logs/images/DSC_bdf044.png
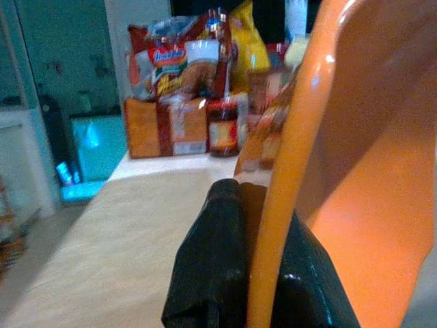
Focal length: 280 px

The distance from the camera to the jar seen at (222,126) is 523mm.
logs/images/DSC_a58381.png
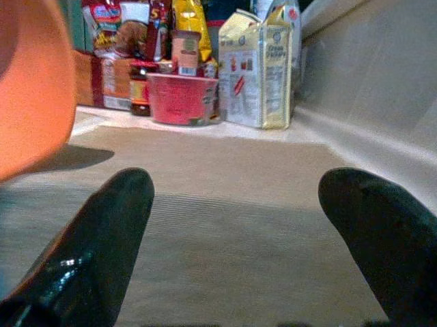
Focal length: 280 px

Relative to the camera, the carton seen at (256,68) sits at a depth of 472mm.
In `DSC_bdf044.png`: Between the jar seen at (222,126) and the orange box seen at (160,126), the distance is 125mm.
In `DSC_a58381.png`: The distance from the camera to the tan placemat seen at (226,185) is 209mm.
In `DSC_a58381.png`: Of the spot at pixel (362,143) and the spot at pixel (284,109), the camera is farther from the spot at pixel (284,109).
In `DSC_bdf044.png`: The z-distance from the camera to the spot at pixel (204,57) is 523mm.
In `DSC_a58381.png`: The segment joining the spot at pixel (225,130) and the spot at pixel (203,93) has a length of 72mm.
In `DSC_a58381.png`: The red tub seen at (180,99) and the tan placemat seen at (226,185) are 278mm apart.
